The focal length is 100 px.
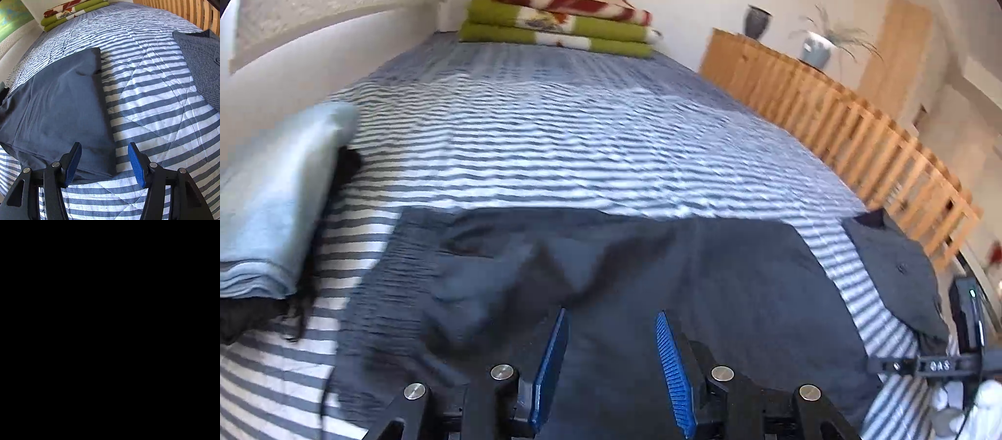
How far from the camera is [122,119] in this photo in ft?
0.49

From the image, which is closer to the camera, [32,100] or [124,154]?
[124,154]

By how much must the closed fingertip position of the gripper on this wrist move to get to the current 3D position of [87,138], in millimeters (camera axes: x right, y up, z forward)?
(-25, 5, 16)

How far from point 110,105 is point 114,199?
142 mm

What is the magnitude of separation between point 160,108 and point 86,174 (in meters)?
0.14

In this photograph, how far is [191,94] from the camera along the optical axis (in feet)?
0.45

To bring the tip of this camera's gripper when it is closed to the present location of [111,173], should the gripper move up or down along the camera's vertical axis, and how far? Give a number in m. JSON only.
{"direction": "down", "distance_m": 0.036}

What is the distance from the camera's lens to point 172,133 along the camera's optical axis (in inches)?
4.85

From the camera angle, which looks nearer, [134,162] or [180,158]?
[134,162]

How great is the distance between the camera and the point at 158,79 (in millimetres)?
160

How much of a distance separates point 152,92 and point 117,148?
10.0cm

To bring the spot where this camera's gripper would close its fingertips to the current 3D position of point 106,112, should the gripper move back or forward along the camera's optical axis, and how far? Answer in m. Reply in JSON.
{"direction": "forward", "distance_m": 0.027}

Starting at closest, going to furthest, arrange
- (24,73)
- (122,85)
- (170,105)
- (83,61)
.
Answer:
(170,105)
(122,85)
(83,61)
(24,73)

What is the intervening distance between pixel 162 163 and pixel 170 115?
6.7 centimetres

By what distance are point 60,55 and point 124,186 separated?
0.40 m

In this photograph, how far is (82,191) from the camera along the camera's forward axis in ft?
0.38

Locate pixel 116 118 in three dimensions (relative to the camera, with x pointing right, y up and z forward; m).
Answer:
(0.010, -0.013, 0.153)

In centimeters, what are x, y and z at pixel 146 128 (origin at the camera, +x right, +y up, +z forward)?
(5.0, -2.4, 13.5)

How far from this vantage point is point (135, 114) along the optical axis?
146 mm

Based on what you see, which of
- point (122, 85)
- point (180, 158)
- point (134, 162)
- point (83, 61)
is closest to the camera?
point (134, 162)

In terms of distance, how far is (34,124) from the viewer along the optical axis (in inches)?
7.27

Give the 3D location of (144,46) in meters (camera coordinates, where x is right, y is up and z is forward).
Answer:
(0.084, 0.152, 0.207)

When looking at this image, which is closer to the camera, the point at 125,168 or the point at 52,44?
the point at 125,168

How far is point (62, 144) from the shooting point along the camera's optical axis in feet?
0.48

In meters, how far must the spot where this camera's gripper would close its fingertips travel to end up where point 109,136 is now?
0.02

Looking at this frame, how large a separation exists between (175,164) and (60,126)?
191 mm

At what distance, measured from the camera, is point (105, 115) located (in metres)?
0.15
